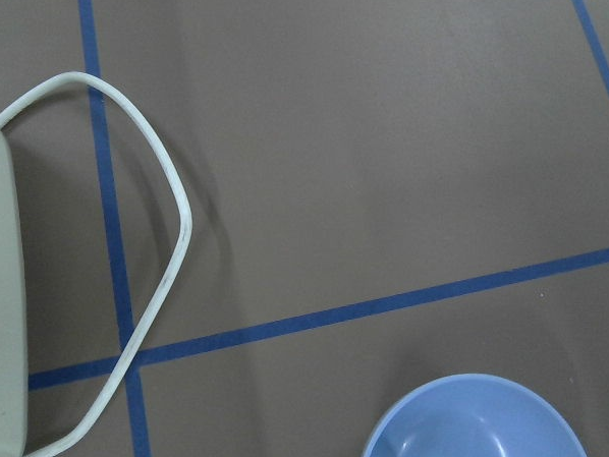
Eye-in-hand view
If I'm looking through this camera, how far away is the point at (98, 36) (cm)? 35.6
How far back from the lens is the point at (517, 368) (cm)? 32.6
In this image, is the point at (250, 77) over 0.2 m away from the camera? yes
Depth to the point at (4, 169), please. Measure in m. 0.296
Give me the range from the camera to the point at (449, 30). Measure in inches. 15.1
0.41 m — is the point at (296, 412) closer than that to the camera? yes
